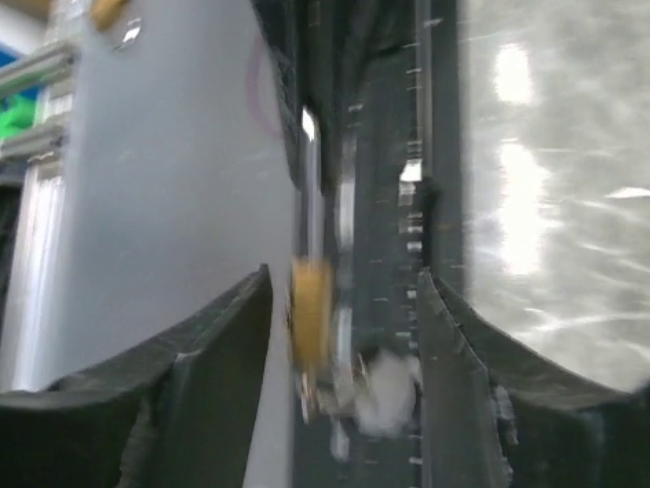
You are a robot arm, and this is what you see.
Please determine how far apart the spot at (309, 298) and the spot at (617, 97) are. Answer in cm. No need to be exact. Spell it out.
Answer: thirty-two centimetres
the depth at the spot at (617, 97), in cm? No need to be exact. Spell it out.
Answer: thirty-six centimetres
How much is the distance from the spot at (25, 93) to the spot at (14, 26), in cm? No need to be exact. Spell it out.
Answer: one hundred sixty-four centimetres
